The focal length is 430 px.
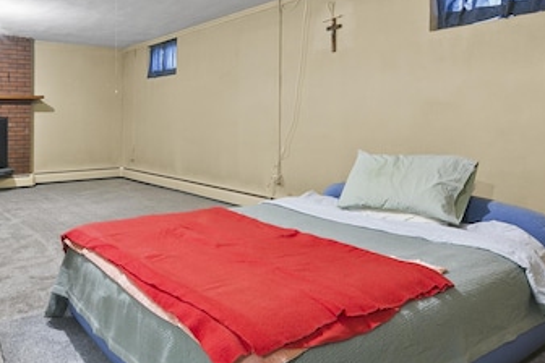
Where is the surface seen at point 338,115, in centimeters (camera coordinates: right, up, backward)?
(60, 67, -442)

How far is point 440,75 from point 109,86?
18.8ft

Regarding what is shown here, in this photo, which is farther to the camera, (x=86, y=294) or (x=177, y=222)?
(x=177, y=222)

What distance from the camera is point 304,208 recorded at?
10.6ft

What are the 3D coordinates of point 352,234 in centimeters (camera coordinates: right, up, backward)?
(42, -28, -268)

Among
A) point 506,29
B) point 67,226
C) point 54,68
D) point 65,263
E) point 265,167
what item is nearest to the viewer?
point 65,263

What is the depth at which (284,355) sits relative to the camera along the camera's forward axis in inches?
51.9

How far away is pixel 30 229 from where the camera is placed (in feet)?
13.0

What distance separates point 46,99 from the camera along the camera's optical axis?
261 inches

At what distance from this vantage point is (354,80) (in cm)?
426

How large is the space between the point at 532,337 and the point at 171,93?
5.34 metres

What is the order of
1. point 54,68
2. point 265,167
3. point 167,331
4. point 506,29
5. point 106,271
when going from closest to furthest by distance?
point 167,331 → point 106,271 → point 506,29 → point 265,167 → point 54,68

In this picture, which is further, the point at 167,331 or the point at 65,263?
the point at 65,263

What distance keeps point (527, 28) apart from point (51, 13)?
4799 millimetres

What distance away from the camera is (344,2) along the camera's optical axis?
423 cm

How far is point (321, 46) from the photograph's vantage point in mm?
4471

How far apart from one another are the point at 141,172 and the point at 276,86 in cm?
340

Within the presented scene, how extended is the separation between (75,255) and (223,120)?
372 cm

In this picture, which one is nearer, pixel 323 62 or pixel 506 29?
pixel 506 29

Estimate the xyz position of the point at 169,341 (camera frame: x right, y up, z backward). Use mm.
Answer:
(-363, -539, -1511)

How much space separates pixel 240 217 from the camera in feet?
9.14

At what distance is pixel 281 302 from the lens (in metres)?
1.51

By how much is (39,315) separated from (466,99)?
3.33 metres
